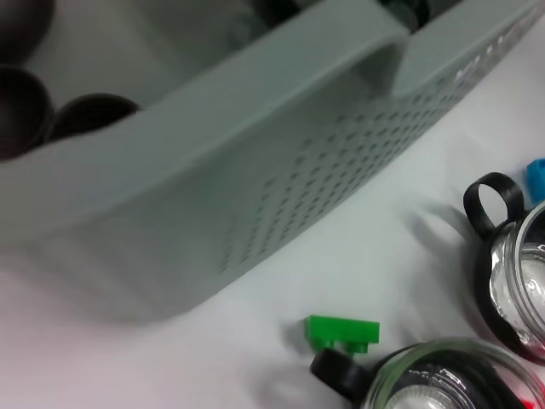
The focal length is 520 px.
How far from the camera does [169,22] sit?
0.291 meters

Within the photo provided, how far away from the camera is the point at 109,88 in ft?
0.903

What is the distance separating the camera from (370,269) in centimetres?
26.1

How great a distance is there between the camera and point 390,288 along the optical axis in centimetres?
25.8

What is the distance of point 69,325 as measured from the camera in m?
0.238

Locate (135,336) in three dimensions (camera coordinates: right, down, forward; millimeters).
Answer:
(-60, 59, 239)

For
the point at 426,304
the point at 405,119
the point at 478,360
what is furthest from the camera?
the point at 426,304

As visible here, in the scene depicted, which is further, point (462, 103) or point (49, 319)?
point (462, 103)

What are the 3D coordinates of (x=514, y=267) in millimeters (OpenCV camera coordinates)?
(108, 26, 229)

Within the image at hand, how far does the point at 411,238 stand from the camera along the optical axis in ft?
0.881

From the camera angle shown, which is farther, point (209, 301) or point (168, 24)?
point (168, 24)

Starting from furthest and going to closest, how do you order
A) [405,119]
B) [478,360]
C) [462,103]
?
[462,103] → [478,360] → [405,119]

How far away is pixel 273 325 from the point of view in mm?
247

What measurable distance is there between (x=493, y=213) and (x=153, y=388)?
19.3 centimetres

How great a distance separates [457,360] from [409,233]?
0.071m

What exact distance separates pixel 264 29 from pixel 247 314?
0.523 feet

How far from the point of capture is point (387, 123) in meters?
0.171

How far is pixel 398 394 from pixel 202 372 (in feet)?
0.289

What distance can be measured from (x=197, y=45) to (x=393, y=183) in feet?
0.430

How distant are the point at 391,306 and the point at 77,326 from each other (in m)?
0.148

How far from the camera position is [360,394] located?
206mm

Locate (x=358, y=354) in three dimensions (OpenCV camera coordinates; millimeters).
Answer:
(43, 69, 245)

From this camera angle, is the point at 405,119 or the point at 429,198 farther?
the point at 429,198
